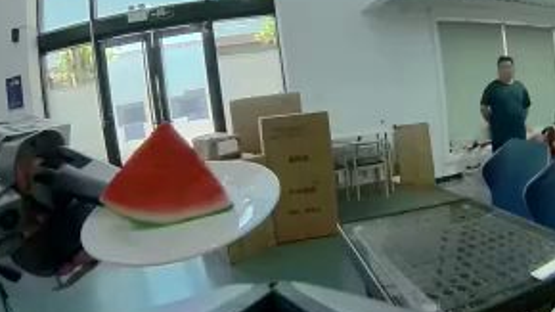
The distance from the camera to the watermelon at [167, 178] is 19.7 centimetres.
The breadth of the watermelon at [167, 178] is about 6.2 centimetres.
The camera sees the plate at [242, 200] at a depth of 21.3 centimetres.
